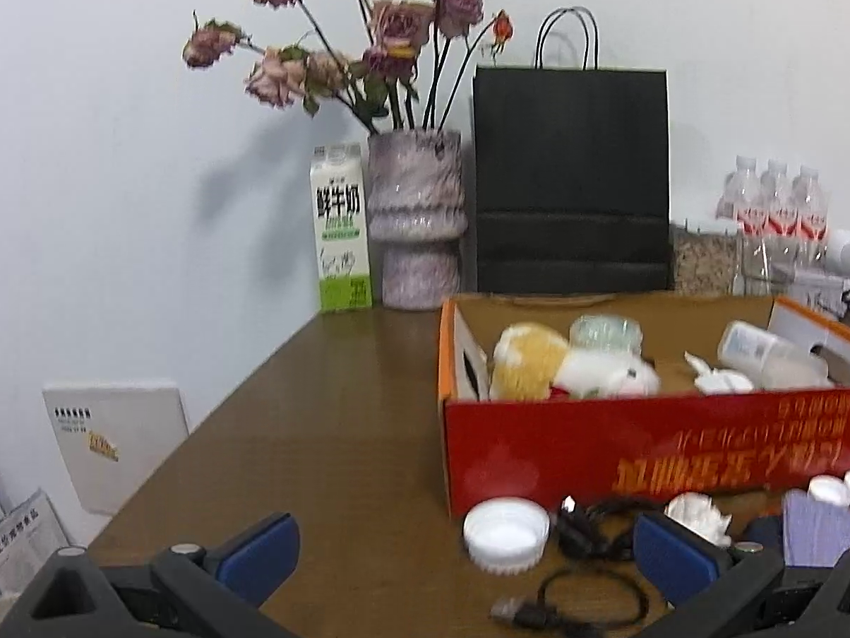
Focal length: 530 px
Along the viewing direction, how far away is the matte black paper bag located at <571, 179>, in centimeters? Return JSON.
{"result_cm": 63.0}

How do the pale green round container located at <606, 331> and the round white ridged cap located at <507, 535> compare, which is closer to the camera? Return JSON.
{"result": "round white ridged cap"}

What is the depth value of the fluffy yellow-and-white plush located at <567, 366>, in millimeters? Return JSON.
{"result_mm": 357}

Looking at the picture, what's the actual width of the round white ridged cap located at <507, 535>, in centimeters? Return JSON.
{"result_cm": 4.1}

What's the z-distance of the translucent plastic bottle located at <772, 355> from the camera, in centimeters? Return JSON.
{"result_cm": 36.8}

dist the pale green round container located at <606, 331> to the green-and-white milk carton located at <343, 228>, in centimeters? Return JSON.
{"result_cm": 42.9}

